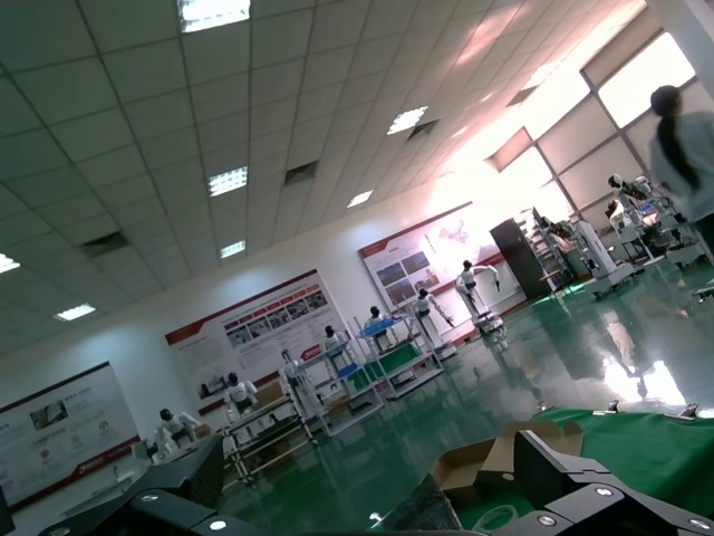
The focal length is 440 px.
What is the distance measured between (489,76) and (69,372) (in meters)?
8.115

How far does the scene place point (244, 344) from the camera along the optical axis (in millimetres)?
7901

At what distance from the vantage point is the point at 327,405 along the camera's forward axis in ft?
22.696

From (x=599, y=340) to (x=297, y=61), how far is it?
4.104 meters

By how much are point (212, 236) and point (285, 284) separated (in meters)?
1.958

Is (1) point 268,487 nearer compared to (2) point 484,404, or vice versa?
(2) point 484,404

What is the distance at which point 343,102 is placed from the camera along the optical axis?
17.048 ft

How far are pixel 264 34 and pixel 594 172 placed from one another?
694.7 cm

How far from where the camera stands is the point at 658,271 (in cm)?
596.5

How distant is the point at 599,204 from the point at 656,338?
5311 mm

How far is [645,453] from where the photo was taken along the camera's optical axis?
2.925 ft

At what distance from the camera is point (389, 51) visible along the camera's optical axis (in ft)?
15.465

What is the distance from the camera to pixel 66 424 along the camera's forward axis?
662.8 cm

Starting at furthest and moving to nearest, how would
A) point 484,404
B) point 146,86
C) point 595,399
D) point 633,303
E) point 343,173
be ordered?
point 343,173
point 633,303
point 484,404
point 146,86
point 595,399

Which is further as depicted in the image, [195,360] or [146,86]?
[195,360]

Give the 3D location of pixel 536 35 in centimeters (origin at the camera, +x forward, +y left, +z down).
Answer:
(589.1, -247.3, -313.6)

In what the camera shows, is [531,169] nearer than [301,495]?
No

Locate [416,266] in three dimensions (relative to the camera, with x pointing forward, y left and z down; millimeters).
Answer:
(8946, -1275, 4)

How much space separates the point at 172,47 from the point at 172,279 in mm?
5223

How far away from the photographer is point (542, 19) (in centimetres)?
559.5

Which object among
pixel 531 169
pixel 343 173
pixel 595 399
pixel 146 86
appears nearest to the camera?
pixel 595 399

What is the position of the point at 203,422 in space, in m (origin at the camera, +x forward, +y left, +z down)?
(7.272, 2.512, 2.611)

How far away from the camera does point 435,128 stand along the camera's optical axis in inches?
284.69
